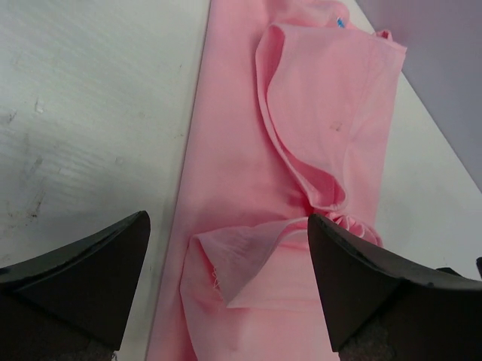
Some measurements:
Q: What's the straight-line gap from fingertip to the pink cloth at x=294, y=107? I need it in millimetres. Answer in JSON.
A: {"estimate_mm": 129}
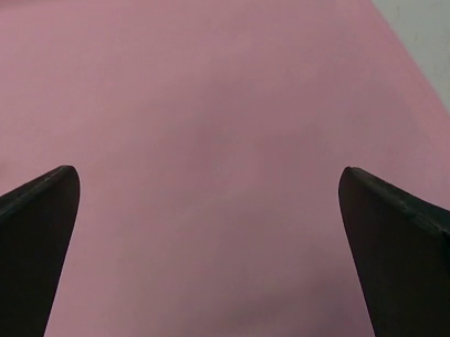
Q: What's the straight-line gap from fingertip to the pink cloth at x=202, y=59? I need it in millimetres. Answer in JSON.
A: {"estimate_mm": 180}
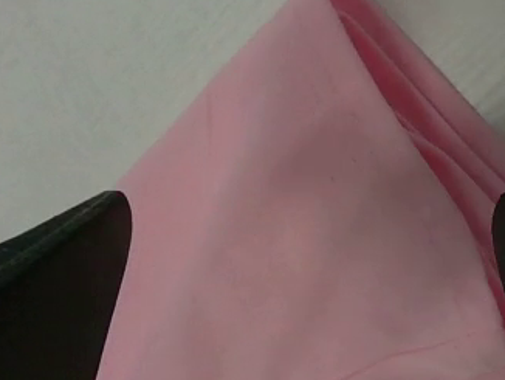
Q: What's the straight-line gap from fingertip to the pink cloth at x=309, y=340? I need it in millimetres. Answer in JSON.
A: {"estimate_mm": 86}
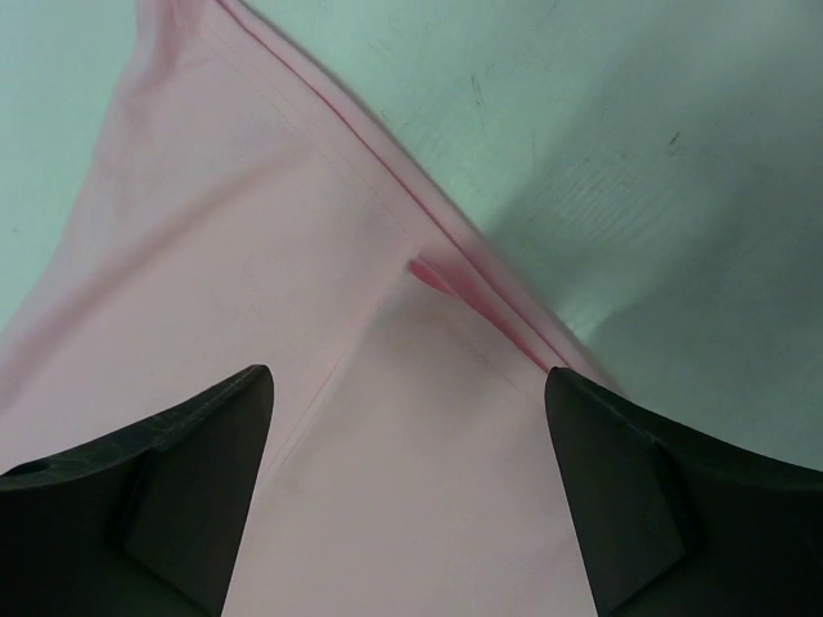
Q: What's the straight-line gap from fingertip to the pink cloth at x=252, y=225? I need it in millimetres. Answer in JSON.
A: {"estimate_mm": 112}
